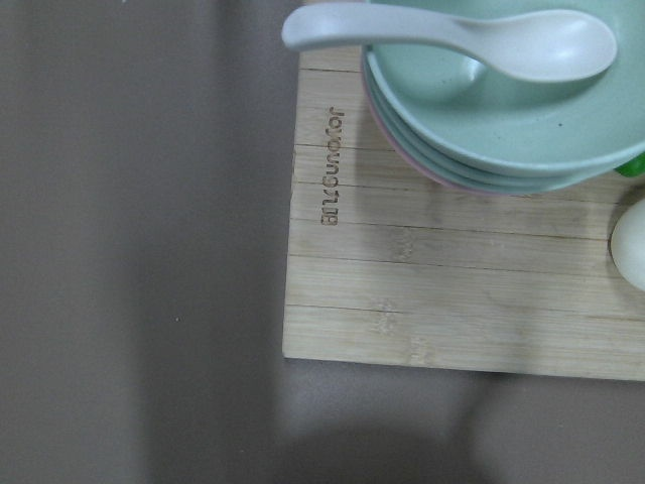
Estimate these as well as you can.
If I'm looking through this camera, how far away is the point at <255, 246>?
roughly 0.297 meters
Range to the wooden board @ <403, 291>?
roughly 0.285 meters
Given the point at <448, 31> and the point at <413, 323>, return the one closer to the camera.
the point at <448, 31>
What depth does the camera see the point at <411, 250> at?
roughly 0.283 meters
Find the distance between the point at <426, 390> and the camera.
roughly 0.300 meters
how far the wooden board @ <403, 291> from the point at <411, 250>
roughly 0.026 meters
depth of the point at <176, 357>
roughly 0.302 meters
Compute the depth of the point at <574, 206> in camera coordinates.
roughly 0.281 meters
